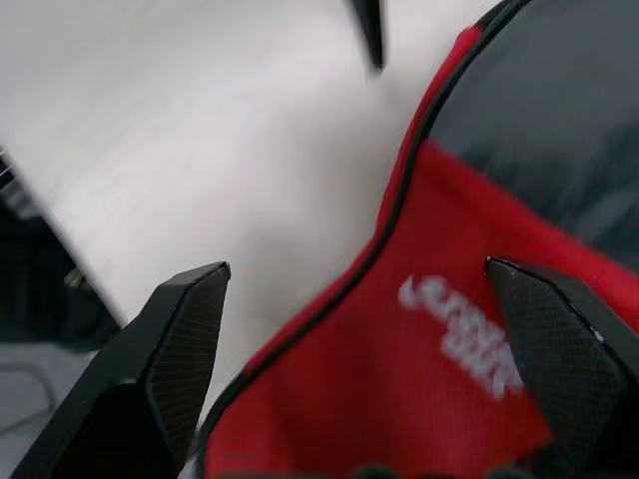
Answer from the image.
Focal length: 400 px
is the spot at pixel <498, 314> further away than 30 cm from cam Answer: no
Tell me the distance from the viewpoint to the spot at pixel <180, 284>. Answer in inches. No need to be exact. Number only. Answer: 3
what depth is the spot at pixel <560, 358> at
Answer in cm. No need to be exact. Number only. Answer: 7
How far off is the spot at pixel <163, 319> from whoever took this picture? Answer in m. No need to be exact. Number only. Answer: 0.07
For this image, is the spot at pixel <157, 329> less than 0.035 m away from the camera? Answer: no
